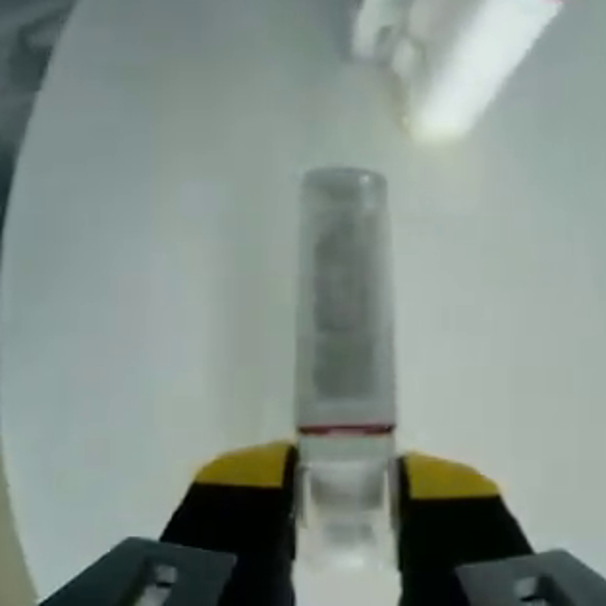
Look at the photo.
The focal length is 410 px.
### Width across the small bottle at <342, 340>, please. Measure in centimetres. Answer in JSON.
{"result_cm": 2.6}

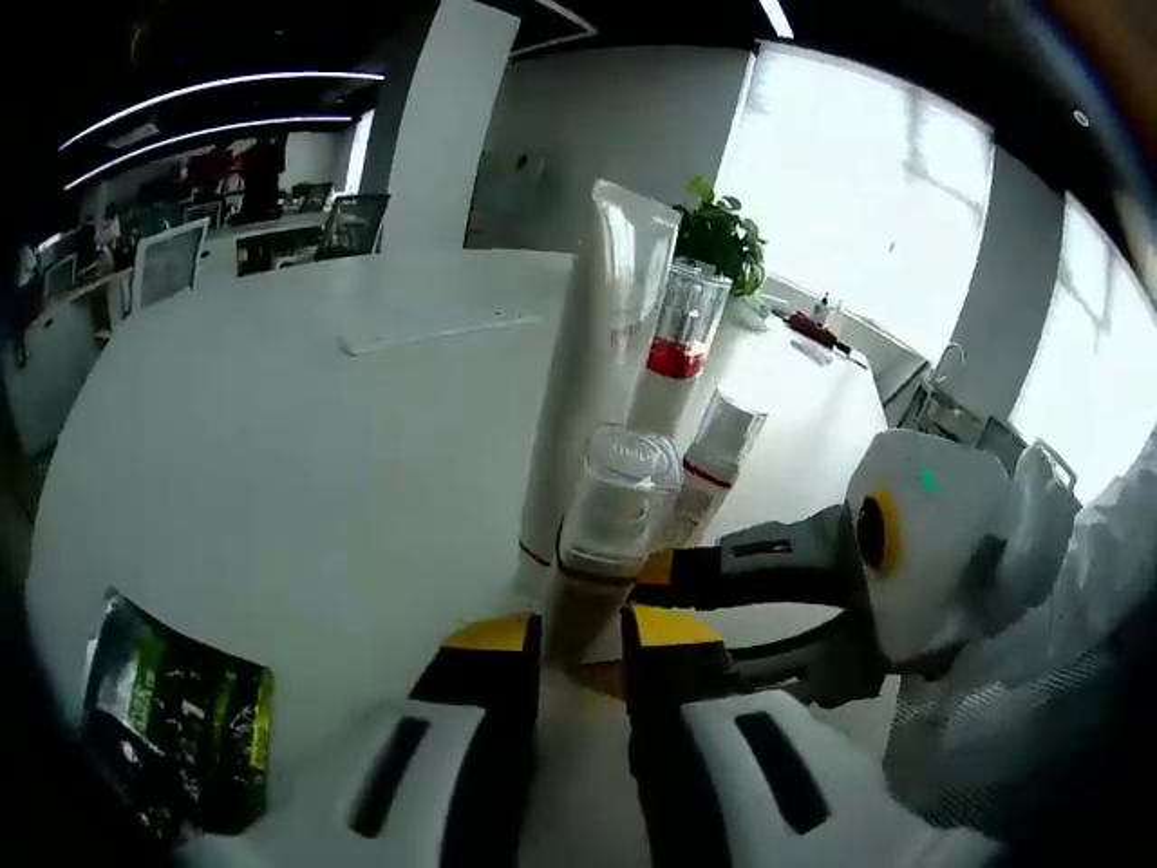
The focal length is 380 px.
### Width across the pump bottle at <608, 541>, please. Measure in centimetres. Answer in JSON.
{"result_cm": 3.0}

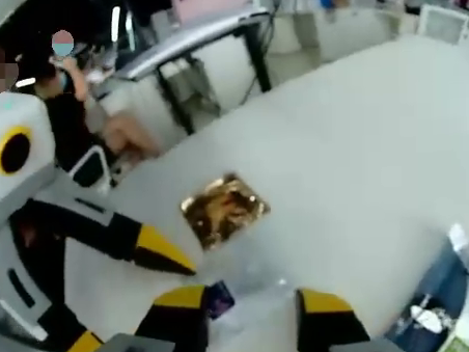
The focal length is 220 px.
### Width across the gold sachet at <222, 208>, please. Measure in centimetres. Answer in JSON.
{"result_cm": 6.1}

